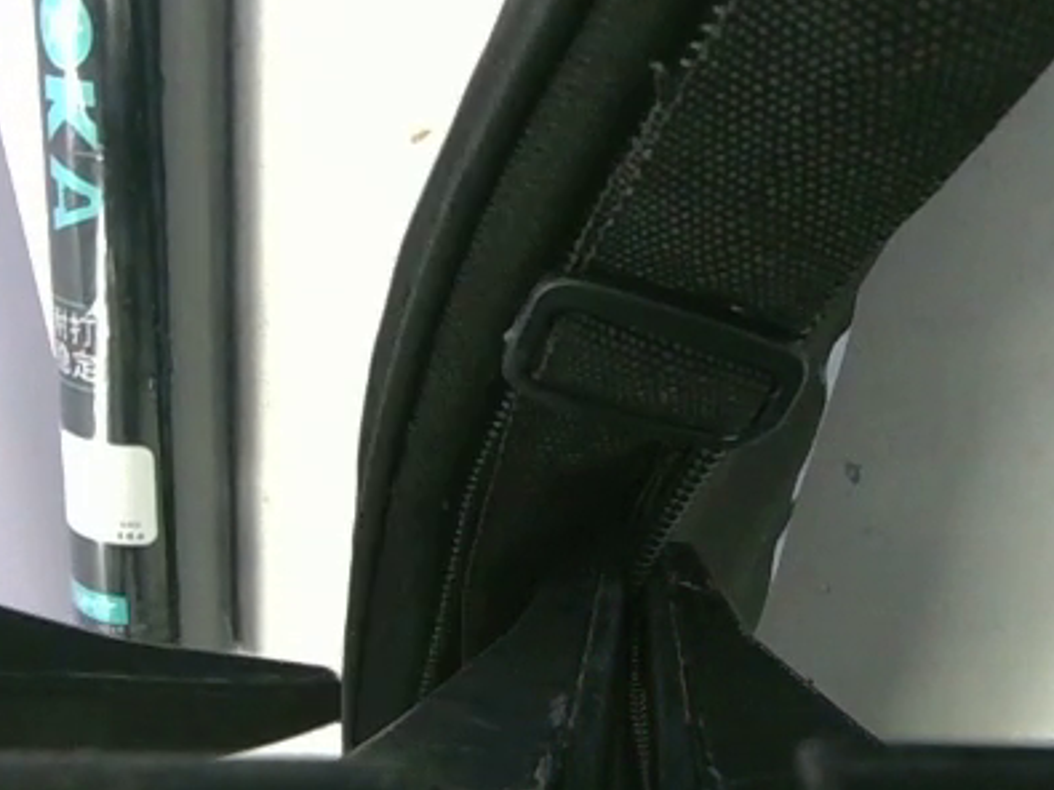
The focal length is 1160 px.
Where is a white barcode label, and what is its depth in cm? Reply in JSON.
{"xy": [110, 468], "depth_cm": 45.3}
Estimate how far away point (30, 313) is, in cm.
66.6
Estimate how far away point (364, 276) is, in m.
0.396
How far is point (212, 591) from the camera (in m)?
0.495
